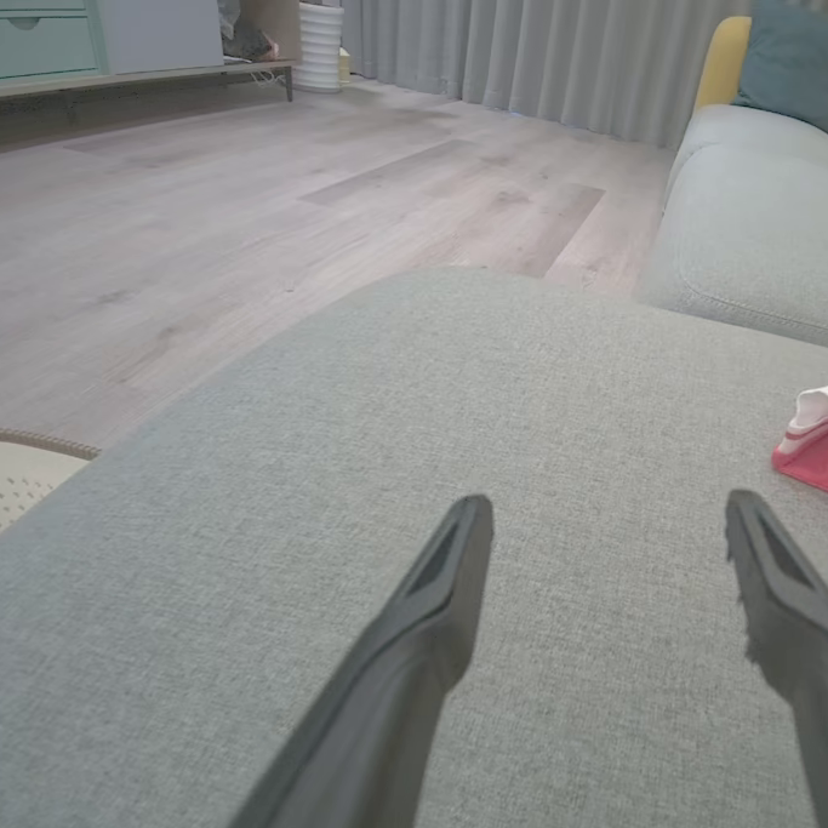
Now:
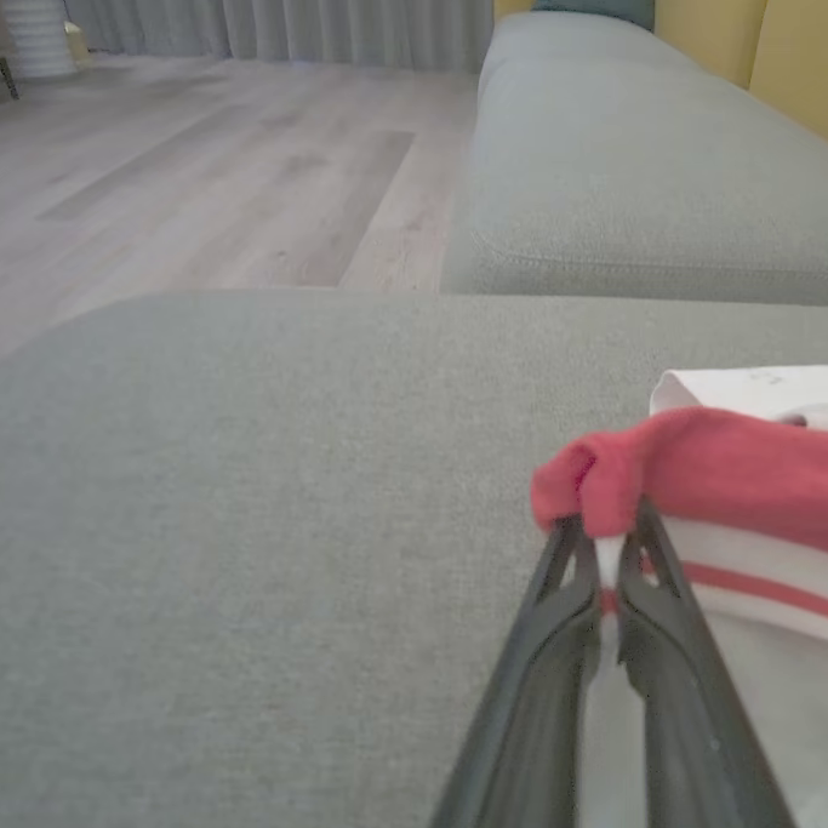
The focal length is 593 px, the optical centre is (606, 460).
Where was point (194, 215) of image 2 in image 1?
[419, 222]
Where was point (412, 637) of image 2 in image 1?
[670, 472]
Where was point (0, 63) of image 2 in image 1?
[285, 70]
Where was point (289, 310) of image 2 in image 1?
[569, 294]
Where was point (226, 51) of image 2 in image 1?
[457, 94]
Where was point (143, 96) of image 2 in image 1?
[389, 119]
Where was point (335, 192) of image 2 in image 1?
[532, 226]
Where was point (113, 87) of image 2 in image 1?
[366, 107]
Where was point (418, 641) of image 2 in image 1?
[674, 475]
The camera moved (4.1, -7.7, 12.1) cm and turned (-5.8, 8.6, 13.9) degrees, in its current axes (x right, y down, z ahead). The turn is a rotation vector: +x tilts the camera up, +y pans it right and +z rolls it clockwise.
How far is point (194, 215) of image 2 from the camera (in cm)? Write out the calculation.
In image 1: (419, 222)
Lens distortion: too large to triangulate
Estimated depth ≈ 132.2 cm
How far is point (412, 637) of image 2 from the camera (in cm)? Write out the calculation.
In image 1: (670, 472)
Lens distortion: small
With the camera's turn undone = (670, 472) rotated by (5.8, -8.6, -13.9) degrees = (575, 407)
Parallax in y = 407 − 637 = -230 px
Pixels from centre = 407 − 460 = -53 px
Depth = (focal length × move down − pixels from centre × move ahead) ÷ parallax = (593 × (-7.7) − (-53) × 12.1) ÷ (-230) = (-4566.1 − (-641.3)) ÷ (-230) = -3924.8 ÷ (-230) = 17.1 cm
